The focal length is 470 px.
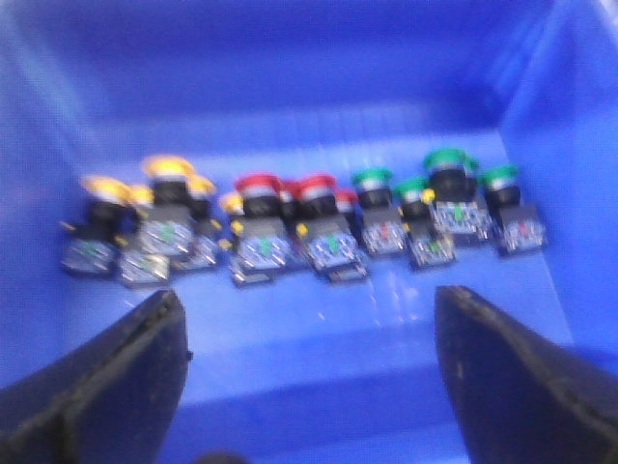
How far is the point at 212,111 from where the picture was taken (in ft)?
1.439

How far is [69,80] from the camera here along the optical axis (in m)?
0.376

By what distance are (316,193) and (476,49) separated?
19.6 centimetres

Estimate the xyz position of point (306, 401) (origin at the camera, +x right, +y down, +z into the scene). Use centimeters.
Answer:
(-0.3, 14.6, 36.3)

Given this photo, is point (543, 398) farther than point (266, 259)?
No

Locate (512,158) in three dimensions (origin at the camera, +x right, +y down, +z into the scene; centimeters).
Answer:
(19.1, -5.0, 45.0)

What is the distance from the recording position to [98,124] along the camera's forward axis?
1.404ft

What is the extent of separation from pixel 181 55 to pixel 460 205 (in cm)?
24.8

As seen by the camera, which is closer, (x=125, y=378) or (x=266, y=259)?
(x=125, y=378)

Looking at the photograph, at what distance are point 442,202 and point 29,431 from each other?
1.135ft

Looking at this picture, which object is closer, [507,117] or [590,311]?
[590,311]

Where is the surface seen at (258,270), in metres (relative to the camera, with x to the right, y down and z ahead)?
(-0.038, 0.044, 0.353)

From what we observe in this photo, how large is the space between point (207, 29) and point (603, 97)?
28.8 cm

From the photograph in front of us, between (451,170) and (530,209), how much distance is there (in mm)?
82

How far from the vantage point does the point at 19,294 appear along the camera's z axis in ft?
0.980

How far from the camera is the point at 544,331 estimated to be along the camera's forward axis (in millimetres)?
394

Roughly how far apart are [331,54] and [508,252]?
0.221 metres

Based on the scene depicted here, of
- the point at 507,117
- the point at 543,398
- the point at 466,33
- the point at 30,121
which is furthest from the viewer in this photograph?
the point at 507,117

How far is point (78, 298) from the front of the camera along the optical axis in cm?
37.6

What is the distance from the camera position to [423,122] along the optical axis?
46.9 cm

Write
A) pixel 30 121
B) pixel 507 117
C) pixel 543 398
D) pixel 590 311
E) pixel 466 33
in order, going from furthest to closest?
pixel 507 117
pixel 466 33
pixel 590 311
pixel 30 121
pixel 543 398

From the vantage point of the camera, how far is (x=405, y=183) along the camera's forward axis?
407 mm

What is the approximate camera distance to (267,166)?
0.436 m
